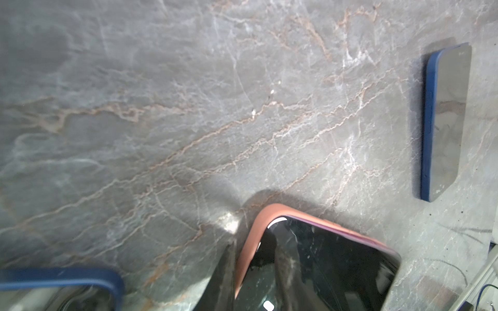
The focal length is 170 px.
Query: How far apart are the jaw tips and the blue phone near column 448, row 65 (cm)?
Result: Roughly 23.2 cm
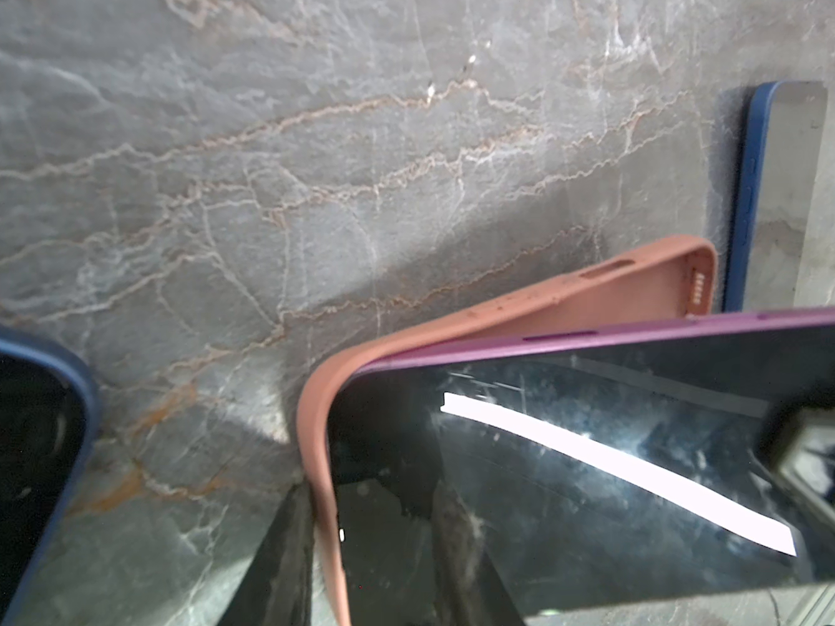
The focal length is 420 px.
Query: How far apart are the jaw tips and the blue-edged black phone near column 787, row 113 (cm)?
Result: Roughly 24.3 cm
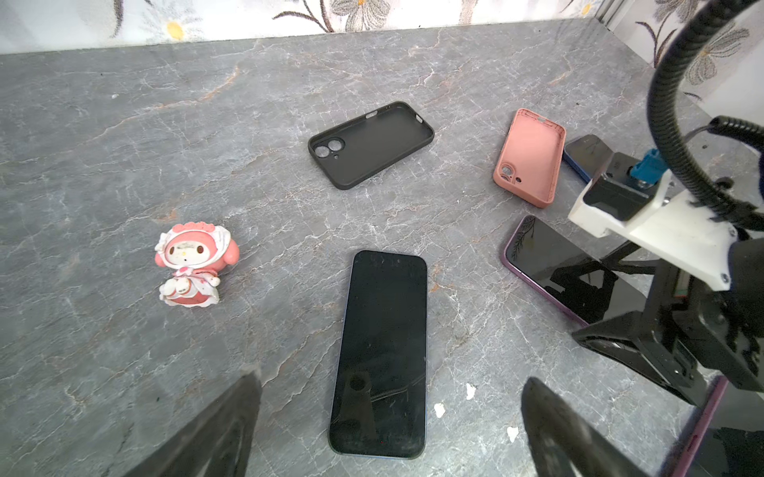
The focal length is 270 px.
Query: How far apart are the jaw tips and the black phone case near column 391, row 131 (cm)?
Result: Roughly 29.9 cm
